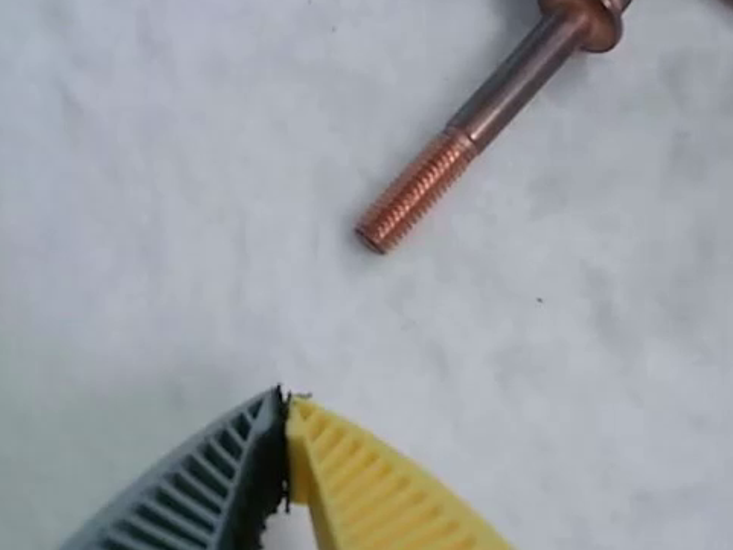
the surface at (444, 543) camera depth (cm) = 9
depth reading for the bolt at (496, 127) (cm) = 14
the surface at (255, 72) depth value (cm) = 15
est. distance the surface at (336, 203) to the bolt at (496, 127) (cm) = 4
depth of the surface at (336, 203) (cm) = 15
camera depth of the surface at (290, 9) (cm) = 16
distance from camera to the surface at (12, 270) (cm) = 14
